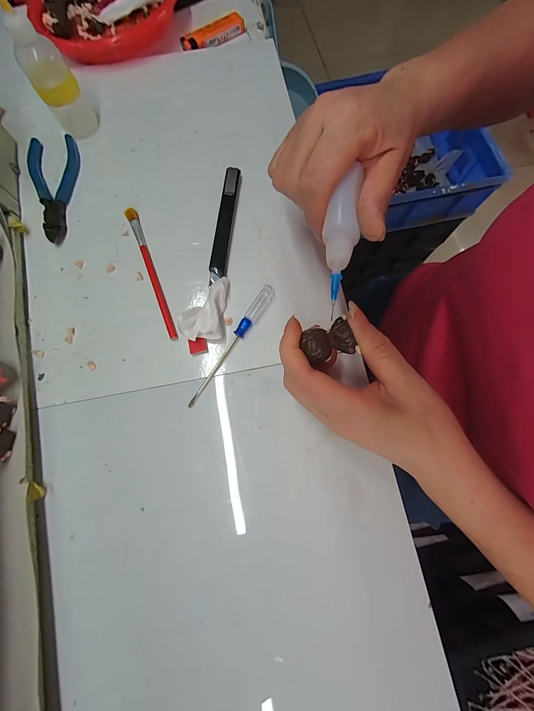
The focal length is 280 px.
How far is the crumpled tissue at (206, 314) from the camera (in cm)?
25.1
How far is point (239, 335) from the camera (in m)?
0.243
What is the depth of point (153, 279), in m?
0.263
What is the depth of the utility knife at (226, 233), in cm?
27.6
